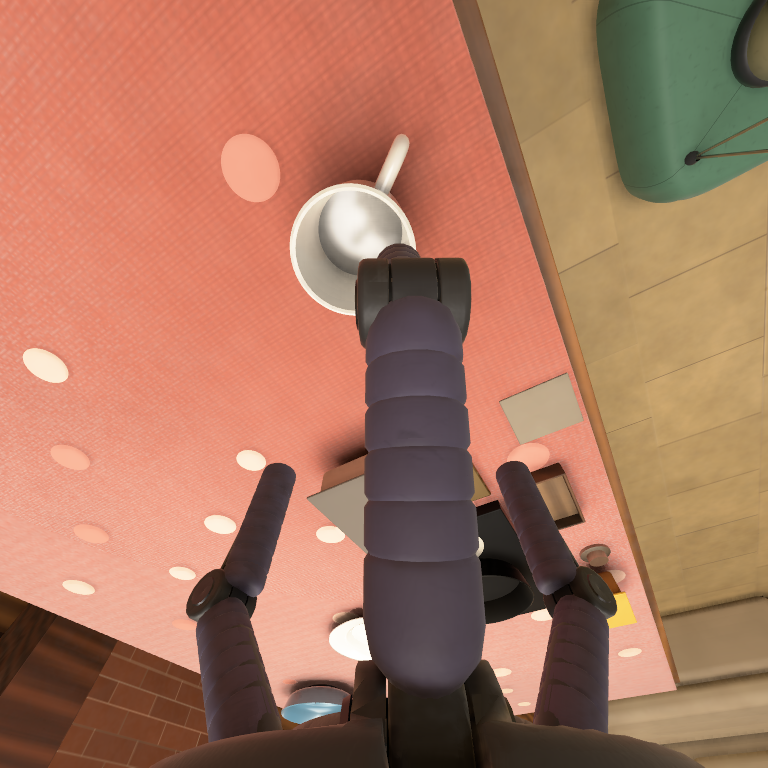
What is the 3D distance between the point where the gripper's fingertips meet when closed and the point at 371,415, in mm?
88

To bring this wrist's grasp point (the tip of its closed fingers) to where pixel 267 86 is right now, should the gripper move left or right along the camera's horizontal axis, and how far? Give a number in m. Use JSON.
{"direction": "left", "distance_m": 0.095}

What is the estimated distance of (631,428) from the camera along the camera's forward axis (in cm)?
147.7

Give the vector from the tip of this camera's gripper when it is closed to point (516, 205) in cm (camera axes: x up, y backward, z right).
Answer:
(17.6, -18.1, 11.6)

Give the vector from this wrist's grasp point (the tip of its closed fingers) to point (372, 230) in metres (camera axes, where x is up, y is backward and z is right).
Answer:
(0.156, -0.187, -0.015)

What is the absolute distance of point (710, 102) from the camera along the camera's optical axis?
2.362 feet

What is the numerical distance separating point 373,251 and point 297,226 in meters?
0.108

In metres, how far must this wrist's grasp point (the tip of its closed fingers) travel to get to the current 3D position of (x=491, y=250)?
0.268

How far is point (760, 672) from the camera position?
6.821 ft

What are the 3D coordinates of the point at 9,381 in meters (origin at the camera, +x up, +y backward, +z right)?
(0.003, -0.416, -0.457)

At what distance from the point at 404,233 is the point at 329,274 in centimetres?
7.5

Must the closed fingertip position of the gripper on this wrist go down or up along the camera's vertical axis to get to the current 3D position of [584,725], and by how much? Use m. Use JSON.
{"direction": "down", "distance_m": 0.055}

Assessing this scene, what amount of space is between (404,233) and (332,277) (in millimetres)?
74

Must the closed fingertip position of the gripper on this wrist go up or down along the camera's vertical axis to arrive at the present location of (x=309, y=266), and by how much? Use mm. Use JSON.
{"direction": "up", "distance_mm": 108}

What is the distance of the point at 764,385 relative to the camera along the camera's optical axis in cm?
135.4

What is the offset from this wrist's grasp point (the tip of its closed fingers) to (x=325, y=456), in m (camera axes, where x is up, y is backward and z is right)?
(-0.090, -0.357, -0.088)

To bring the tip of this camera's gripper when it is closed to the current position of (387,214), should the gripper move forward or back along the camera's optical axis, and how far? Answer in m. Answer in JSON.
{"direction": "forward", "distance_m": 0.180}

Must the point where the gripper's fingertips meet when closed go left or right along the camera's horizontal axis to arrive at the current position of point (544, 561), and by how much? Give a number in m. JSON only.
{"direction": "right", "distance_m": 0.046}

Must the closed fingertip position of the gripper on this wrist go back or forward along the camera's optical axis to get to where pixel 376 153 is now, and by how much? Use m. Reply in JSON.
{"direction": "forward", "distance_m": 0.159}

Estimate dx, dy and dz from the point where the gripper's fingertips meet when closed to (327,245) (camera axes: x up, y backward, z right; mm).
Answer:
(145, -194, -58)
